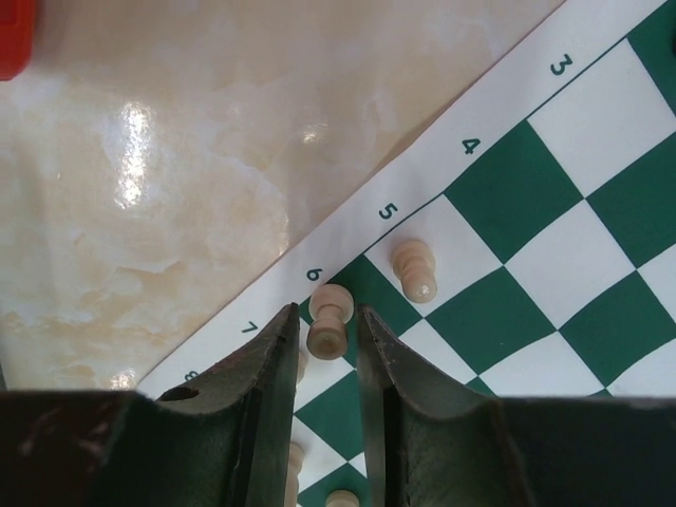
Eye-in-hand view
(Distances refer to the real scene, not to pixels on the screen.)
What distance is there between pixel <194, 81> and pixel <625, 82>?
Approx. 14 centimeters
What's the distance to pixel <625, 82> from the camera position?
Approx. 13 centimeters
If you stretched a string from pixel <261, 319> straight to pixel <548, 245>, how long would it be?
Approx. 12 centimeters
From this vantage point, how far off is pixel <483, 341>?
Approx. 17 centimeters
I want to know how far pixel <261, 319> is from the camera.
Approx. 17 centimeters
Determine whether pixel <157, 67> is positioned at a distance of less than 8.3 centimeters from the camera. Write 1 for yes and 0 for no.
0
